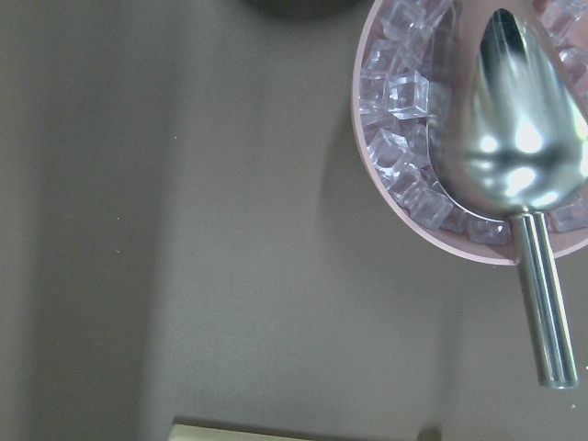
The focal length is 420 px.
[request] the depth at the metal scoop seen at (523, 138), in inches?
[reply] Close to 9.3 in.
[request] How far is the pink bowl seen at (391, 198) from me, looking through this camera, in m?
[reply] Looks like 0.244 m.
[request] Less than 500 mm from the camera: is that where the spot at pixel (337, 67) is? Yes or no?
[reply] Yes
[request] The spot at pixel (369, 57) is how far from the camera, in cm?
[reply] Maybe 25.8 cm.
